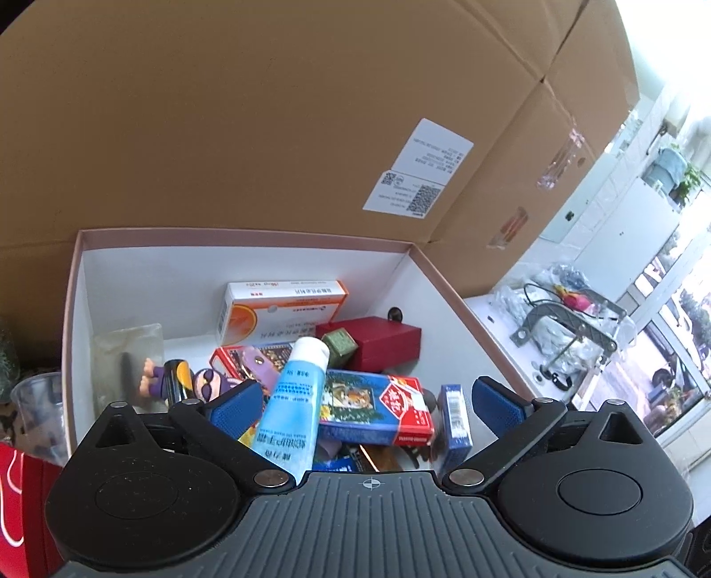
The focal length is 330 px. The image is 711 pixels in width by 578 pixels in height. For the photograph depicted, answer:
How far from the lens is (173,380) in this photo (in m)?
0.159

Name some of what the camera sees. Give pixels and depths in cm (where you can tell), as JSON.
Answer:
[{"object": "big cardboard cartons", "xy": [266, 115], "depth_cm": 16.4}, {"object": "blue tube", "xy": [296, 404], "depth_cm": 19.8}, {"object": "white paper label", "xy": [417, 168], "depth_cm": 26.1}, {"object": "crowded white box", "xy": [76, 284]}, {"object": "card box", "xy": [377, 406], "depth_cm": 23.6}, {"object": "open box", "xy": [249, 237], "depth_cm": 22.7}]

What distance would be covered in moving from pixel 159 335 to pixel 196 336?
0.202ft

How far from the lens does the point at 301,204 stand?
0.233 metres

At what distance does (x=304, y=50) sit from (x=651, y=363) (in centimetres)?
406.2

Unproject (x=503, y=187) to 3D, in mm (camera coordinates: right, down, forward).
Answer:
(157, -133, 351)

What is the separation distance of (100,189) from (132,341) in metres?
0.108

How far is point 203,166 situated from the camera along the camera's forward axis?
0.550 feet

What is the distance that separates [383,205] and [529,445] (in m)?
0.240

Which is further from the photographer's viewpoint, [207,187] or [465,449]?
[465,449]

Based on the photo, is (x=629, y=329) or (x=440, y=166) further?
(x=629, y=329)

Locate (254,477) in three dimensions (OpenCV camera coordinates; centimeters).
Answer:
(-2.4, 3.7, 6.1)

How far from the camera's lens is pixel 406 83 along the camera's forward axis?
0.617 ft

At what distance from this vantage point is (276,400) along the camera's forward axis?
200mm

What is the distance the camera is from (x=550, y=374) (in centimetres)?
51.5

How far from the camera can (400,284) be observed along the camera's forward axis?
0.358 metres

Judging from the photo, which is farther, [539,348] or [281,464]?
[539,348]

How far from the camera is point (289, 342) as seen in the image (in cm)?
31.8
